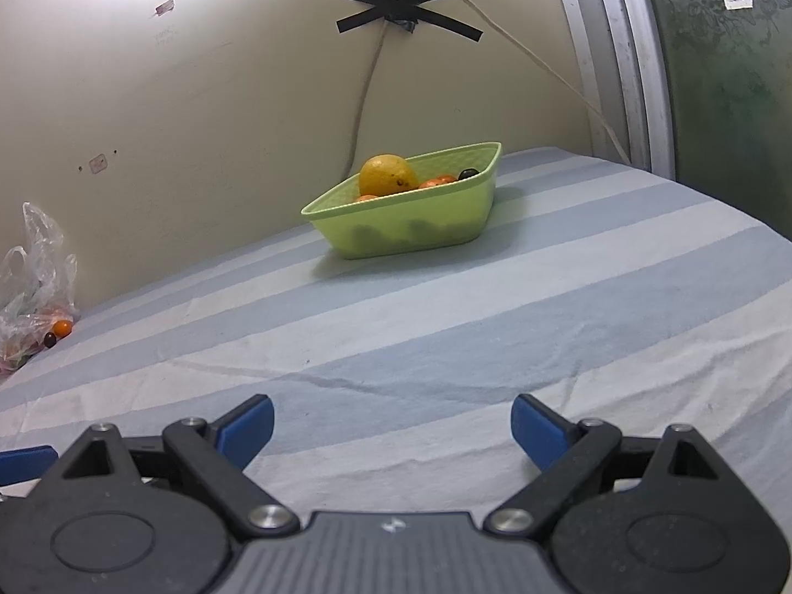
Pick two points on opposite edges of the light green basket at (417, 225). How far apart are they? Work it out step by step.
Real size: about 15.6 cm
Opposite edges: (313, 225), (494, 188)
Apparent size = sqrt((494 - 313)^2 + (225 - 188)^2) = 185 px
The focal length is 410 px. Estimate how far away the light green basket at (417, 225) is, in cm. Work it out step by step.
Distance = focal length * real size / apparent size = 410 * 15.6 / 185 = 34.6 cm
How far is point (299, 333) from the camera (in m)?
0.28
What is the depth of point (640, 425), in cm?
13.7
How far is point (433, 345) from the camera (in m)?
0.22
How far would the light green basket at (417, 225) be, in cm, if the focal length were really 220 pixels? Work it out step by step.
Distance = focal length * real size / apparent size = 220 * 15.6 / 185 = 18.6 cm
